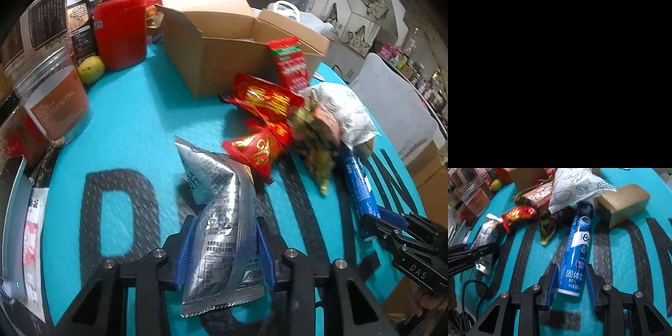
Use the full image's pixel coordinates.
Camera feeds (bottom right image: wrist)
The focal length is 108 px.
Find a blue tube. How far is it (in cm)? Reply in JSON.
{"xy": [577, 252], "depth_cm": 11.8}
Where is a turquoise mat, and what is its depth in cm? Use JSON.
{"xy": [651, 178], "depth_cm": 22.4}
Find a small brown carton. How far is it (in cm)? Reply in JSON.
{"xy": [624, 203], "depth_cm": 13.9}
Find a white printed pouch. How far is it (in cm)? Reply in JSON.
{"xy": [577, 185], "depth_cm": 12.4}
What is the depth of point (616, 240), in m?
0.15
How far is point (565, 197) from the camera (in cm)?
12.9
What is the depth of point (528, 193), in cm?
14.7
